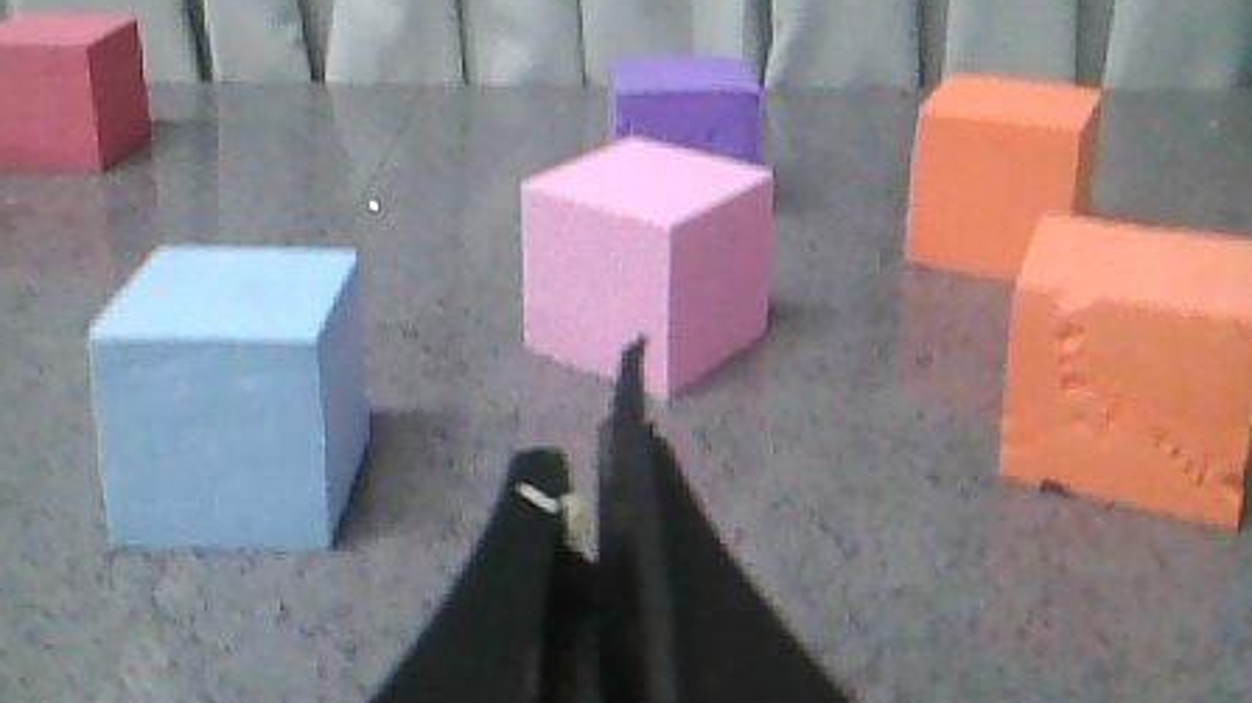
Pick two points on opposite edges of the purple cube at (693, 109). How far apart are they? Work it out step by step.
Real span ≈ 6.0 cm
Edges: (614, 109), (760, 109)
Span in pixels = 760 - 614 = 146 px
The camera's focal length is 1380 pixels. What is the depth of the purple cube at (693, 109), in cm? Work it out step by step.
Distance = focal length * real span / span in pixels = 1380 * 6.0 / 146 = 56.7 cm
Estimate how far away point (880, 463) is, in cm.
40.2
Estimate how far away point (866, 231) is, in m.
0.573
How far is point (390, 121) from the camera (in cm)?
72.2
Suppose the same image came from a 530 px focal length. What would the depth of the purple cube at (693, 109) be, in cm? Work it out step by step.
Distance = focal length * real span / span in pixels = 530 * 6.0 / 146 = 21.8 cm
